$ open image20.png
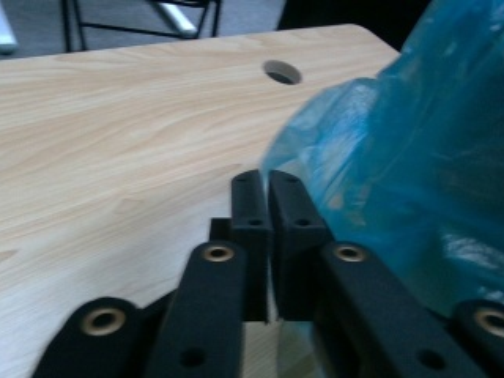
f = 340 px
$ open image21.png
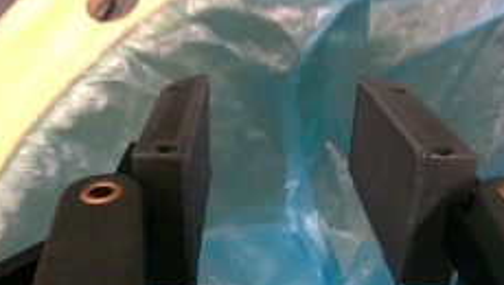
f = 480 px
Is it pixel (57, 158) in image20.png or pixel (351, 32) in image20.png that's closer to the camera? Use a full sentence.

Of pixel (351, 32) in image20.png and pixel (57, 158) in image20.png, the one nearer the lens is pixel (57, 158) in image20.png.

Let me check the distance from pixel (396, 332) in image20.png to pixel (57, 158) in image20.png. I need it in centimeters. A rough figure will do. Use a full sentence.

The actual distance between pixel (396, 332) in image20.png and pixel (57, 158) in image20.png is close to 26 cm.

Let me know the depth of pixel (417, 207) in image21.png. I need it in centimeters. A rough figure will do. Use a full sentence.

Measured from the camera, pixel (417, 207) in image21.png is 8 cm away.

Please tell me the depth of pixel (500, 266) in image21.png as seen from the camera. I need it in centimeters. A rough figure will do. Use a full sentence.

The z-distance from the camera to pixel (500, 266) in image21.png is 6 cm.

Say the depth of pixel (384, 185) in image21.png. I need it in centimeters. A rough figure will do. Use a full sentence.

Measured from the camera, pixel (384, 185) in image21.png is 9 cm away.

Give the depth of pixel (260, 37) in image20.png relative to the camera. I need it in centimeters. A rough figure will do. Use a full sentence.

Pixel (260, 37) in image20.png has a depth from the camera of 46 cm.

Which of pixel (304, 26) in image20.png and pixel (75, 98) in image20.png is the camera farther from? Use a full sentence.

Between pixel (75, 98) in image20.png and pixel (304, 26) in image20.png, the one that lies farther from the camera is pixel (304, 26) in image20.png.

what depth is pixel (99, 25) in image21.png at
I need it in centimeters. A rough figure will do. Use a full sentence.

Looking through the camera, pixel (99, 25) in image21.png is about 40 cm away.

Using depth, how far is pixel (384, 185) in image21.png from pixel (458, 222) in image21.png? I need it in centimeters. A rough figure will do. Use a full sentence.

In the real scene, pixel (384, 185) in image21.png and pixel (458, 222) in image21.png are separated by 2 cm, point to point.

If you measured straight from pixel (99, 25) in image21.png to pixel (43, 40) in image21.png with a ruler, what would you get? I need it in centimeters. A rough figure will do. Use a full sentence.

The straight-line distance between pixel (99, 25) in image21.png and pixel (43, 40) in image21.png is 5 cm.

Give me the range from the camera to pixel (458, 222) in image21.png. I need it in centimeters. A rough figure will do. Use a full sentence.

Pixel (458, 222) in image21.png lies at roughly 7 cm from the camera.

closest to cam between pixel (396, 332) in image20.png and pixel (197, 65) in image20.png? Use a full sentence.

Of pixel (396, 332) in image20.png and pixel (197, 65) in image20.png, the shallower in depth is pixel (396, 332) in image20.png.

